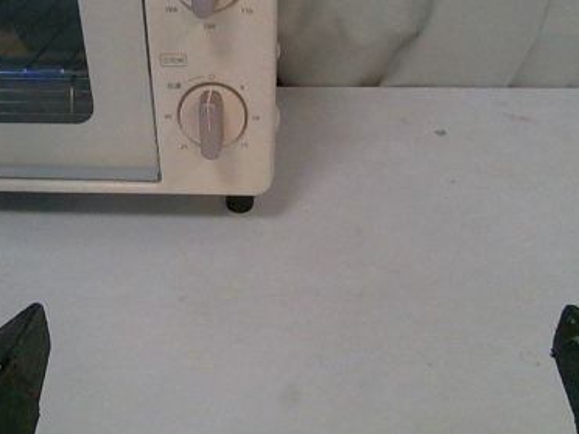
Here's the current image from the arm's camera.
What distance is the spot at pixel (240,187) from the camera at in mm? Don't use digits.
three hundred forty-nine millimetres
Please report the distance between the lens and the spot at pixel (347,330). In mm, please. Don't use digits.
three hundred eleven millimetres
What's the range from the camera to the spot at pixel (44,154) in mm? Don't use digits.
three hundred thirty-seven millimetres
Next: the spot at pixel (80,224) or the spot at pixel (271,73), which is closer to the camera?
the spot at pixel (271,73)
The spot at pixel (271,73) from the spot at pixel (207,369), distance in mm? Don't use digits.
one hundred forty-seven millimetres
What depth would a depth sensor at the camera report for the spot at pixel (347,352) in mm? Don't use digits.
three hundred millimetres
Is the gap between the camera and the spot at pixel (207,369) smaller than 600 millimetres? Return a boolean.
true
